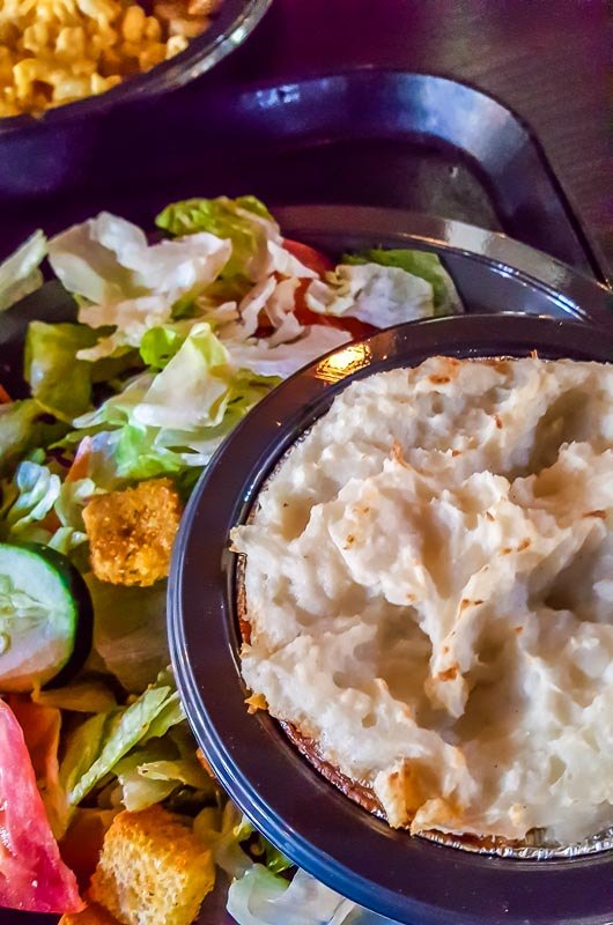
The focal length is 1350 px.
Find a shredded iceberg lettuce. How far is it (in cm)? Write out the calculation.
Location: (373, 295)
Opposite edges: (307, 290), (433, 298)
Size in the image = sqrt((433 - 307)^2 + (298 - 290)^2) = 126 px
Physical size ≈ 3.3 cm
Distance from the camera = focal length * physical size / size in the image = 1350 * 3.3 / 126 = 35.4 cm
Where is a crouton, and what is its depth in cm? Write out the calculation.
Location: (133, 532)
Opposite edges: (109, 581), (160, 479)
Size in the image = sqrt((160 - 109)^2 + (581 - 479)^2) = 114 px
Physical size ≈ 2.7 cm
Distance from the camera = focal length * physical size / size in the image = 1350 * 2.7 / 114 = 32.0 cm
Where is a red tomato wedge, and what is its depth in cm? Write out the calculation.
Location: (301, 304)
Opposite edges: (287, 238), (355, 338)
Size in the image = sqrt((355 - 287)^2 + (338 - 238)^2) = 121 px
Physical size ≈ 3.2 cm
Distance from the camera = focal length * physical size / size in the image = 1350 * 3.2 / 121 = 35.7 cm
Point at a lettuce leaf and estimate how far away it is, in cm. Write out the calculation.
Location: (174, 413)
Opposite edges: (90, 468), (335, 341)
Size in the image = sqrt((335 - 90)^2 + (468 - 341)^2) = 276 px
Physical size ≈ 6.8 cm
Distance from the camera = focal length * physical size / size in the image = 1350 * 6.8 / 276 = 33.3 cm
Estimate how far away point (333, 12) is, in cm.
42.3
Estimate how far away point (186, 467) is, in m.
0.33
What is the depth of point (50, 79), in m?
0.41
